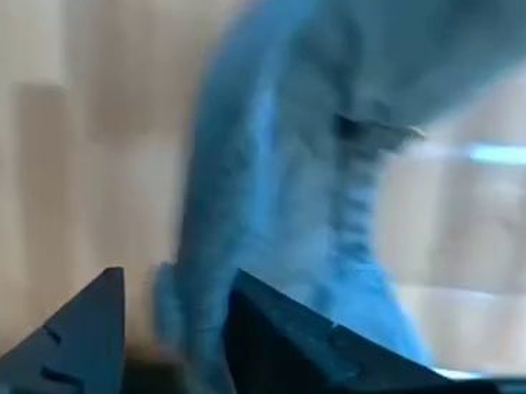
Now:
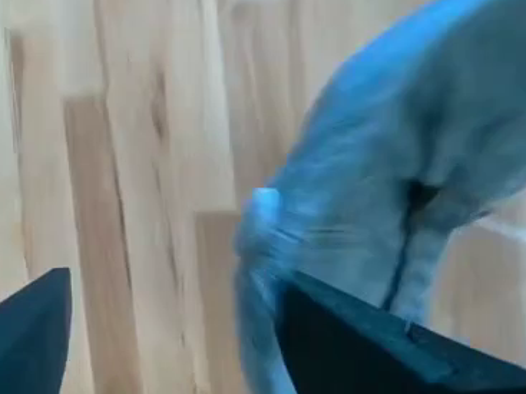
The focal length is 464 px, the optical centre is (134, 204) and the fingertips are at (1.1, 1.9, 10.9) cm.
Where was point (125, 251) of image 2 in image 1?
out of view
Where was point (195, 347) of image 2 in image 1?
[13, 236]
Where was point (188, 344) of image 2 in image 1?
[6, 234]
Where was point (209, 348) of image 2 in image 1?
[29, 242]
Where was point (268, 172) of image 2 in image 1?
[108, 44]
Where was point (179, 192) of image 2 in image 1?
out of view
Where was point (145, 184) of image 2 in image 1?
out of view
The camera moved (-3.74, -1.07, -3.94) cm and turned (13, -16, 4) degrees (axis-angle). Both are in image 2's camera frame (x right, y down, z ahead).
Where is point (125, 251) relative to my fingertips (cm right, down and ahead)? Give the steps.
Match in image 1: out of view, so can't triangulate
Estimated depth ~ 37.1 cm
Right of the camera = (x - centre x) * depth / focal length = (125 - 134) * 37.1 / 464 = -0.7 cm
Down from the camera = (y - centre y) * depth / focal length = (251 - 204) * 37.1 / 464 = 3.8 cm
Offset = (right, down, depth) - fingertips = (-0.7, 3.8, 37.1) - (1.1, 1.9, 10.9) = (-1.8, 1.9, 26.2) cm
Would closing now pinch that exact spot? no
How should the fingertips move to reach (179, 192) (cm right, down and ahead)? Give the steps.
Match in image 1: out of view, so can't triangulate
Estimated depth ~ 35.1 cm
Right of the camera = (x - centre x) * depth / focal length = (179 - 134) * 35.1 / 464 = 3.4 cm
Down from the camera = (y - centre y) * depth / focal length = (192 - 204) * 35.1 / 464 = -0.9 cm
Offset = (right, down, depth) - fingertips = (3.4, -0.9, 35.1) - (1.1, 1.9, 10.9) = (2.3, -2.8, 24.2) cm
Would closing now pinch that exact spot? no
